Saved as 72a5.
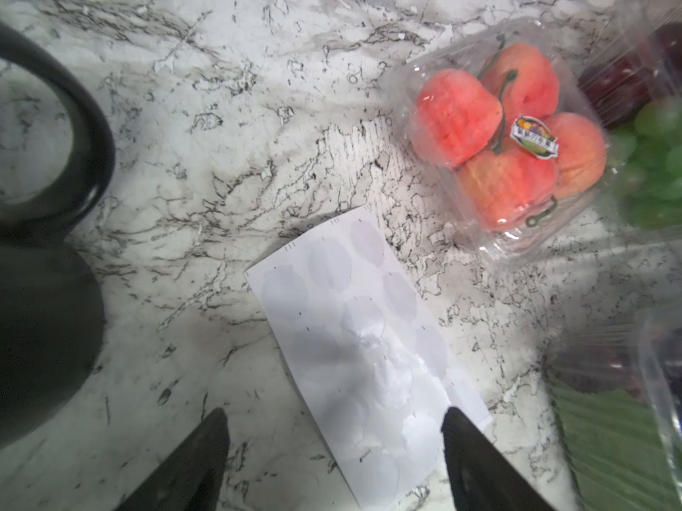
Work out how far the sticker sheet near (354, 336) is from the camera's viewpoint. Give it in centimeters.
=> ~13.3 cm
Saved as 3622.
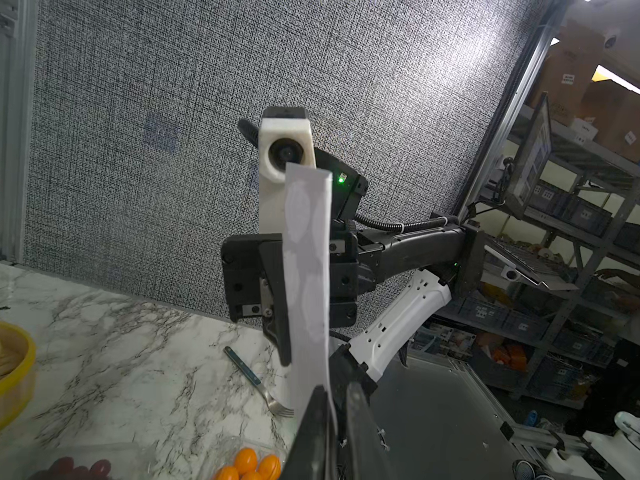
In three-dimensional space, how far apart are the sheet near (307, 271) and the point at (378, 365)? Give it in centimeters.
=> ~40.5 cm
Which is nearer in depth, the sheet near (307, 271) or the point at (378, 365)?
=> the sheet near (307, 271)
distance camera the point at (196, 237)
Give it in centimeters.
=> ~67.3 cm
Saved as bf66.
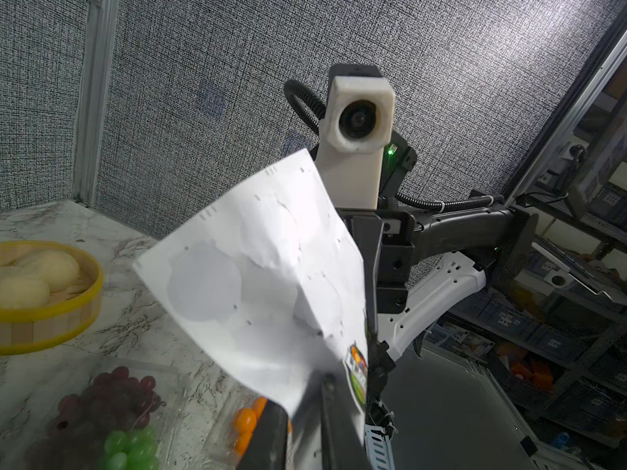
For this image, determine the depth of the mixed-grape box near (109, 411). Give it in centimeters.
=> ~25.2 cm
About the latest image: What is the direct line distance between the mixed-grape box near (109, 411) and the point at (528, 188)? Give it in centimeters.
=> ~84.7 cm
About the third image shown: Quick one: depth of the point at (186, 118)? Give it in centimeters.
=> ~62.4 cm
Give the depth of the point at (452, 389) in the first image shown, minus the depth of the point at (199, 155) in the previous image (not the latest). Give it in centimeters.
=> -48.5 cm
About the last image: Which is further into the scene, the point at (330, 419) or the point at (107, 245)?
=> the point at (107, 245)
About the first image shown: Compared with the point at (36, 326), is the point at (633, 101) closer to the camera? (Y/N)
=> N
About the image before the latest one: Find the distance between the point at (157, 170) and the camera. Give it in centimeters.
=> ~62.7 cm
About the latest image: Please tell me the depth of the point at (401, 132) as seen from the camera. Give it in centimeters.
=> ~63.0 cm
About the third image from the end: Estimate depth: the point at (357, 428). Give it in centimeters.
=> ~12.7 cm
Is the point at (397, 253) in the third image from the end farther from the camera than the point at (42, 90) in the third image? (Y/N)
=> N
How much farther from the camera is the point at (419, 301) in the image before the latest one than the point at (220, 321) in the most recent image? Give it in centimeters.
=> 37.2 cm
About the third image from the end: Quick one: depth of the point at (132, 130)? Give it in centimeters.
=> ~12.7 cm
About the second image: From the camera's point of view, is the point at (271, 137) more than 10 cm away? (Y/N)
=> Y
